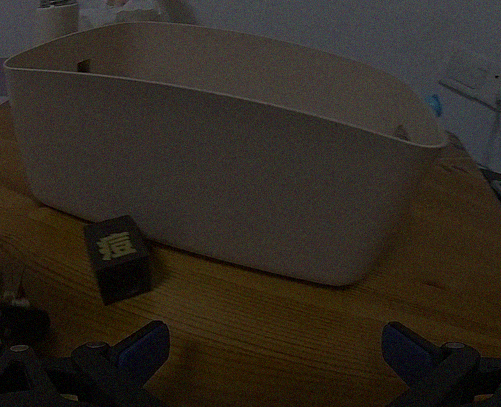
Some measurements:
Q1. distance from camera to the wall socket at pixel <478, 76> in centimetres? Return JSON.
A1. {"result_cm": 53.4}

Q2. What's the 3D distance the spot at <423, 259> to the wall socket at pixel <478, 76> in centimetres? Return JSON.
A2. {"result_cm": 48.7}

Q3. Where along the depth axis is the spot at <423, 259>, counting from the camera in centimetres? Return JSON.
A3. {"result_cm": 26.8}

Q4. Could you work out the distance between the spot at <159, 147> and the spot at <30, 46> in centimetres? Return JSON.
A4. {"result_cm": 65.8}

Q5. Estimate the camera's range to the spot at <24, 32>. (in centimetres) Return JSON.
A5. {"result_cm": 56.7}

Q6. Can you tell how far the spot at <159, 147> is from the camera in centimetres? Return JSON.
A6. {"result_cm": 17.5}

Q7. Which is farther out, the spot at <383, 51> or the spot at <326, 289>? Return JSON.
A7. {"result": "spot at <383, 51>"}

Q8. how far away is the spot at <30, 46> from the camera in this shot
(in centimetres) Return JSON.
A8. {"result_cm": 57.7}

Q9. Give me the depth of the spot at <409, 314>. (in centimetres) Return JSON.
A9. {"result_cm": 21.6}

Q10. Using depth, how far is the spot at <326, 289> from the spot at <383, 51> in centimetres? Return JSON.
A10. {"result_cm": 51.9}

